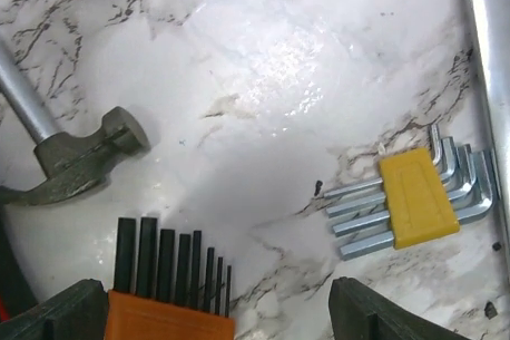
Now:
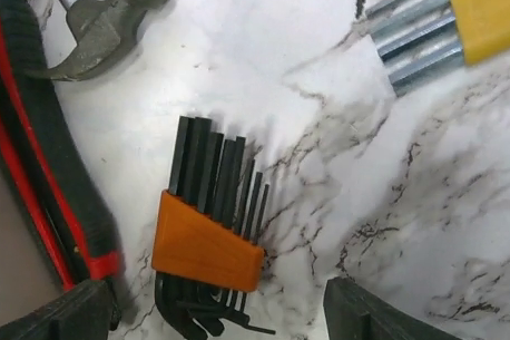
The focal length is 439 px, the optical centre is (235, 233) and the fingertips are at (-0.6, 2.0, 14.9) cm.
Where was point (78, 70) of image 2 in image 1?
[45, 201]
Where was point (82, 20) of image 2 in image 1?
[57, 157]
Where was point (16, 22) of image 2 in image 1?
out of view
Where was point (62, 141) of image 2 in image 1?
[6, 258]
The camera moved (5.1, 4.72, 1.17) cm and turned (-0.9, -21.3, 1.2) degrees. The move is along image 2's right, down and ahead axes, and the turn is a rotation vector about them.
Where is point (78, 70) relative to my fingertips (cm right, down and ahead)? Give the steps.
Match in image 1: (45, 201)
Lens distortion: small
With the camera's turn undone = (45, 201) rotated by (0.9, 21.3, -1.2) degrees = (218, 199)
Disparity in x = 218 − 78 = 140 px
Pixels from centre = 218 − 235 = -17 px
Depth = (focal length × move right − pixels from centre × move ahead) / disparity = (439 × 5.1 − (-17) × 1.17) / 140 = (2238.9 − (-19.89)) / 140 = 2258.79 / 140 = 16.1 cm
Right of the camera = (x − centre x) × depth / focal length = (78 − 235) × 16.1 / 439 = -5.8 cm
Down from the camera = (y − centre y) × depth / focal length = (70 − 233) × 16.1 / 439 = -6.0 cm
Offset = (right, down, depth) − fingertips = (-5.8, -6.0, 16.1) − (-0.6, 2.0, 14.9) = (-5.2, -8.0, 1.2) cm
Would closing now pinch that exact spot? no
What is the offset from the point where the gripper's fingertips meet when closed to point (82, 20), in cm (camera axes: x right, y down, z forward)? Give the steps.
Match in image 1: (57, 157)
Lens distortion: small
With the camera's turn undone = (57, 157) rotated by (0.9, 21.3, -1.2) degrees = (227, 158)
Disparity in x = 227 − 82 = 145 px
Pixels from centre = 227 − 235 = -8 px
Depth = (focal length × move right − pixels from centre × move ahead) / disparity = (439 × 5.1 − (-8) × 1.17) / 145 = (2238.9 − (-9.36)) / 145 = 2248.26 / 145 = 15.5 cm
Right of the camera = (x − centre x) × depth / focal length = (82 − 235) × 15.5 / 439 = -5.4 cm
Down from the camera = (y − centre y) × depth / focal length = (20 − 233) × 15.5 / 439 = -7.5 cm
Offset = (right, down, depth) − fingertips = (-5.4, -7.5, 15.5) − (-0.6, 2.0, 14.9) = (-4.8, -9.5, 0.6) cm
Would closing now pinch that exact spot? no
